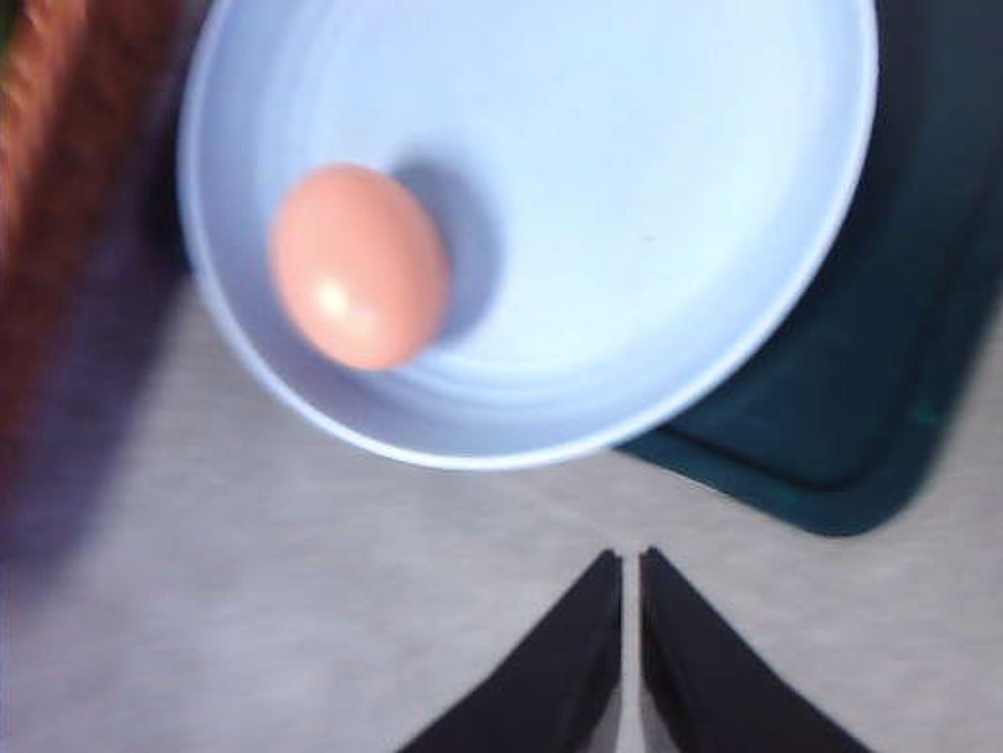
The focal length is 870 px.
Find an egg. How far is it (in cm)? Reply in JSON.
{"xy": [358, 266], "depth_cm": 22.8}
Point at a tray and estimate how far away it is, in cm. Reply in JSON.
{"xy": [967, 273], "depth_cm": 21.9}
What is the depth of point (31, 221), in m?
0.270
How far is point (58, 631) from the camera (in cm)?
28.8
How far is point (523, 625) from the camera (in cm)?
24.7
